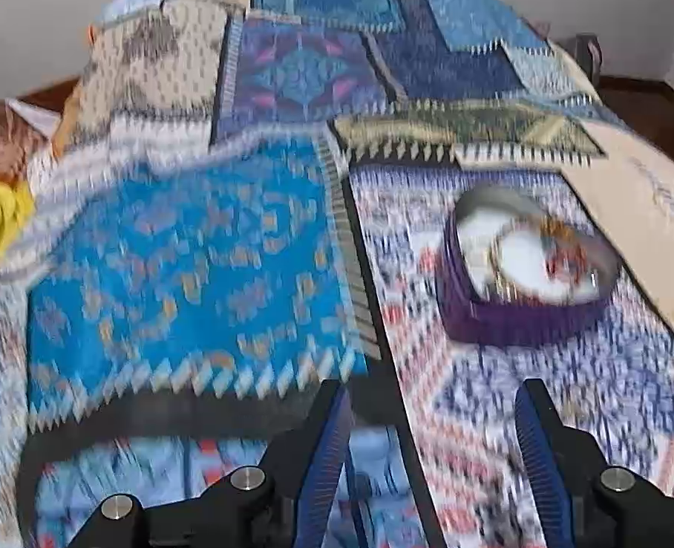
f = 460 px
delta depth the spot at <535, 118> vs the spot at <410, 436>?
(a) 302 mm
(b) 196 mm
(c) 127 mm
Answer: b
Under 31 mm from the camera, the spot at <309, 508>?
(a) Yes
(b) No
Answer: b
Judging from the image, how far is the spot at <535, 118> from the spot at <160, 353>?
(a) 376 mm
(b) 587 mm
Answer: a
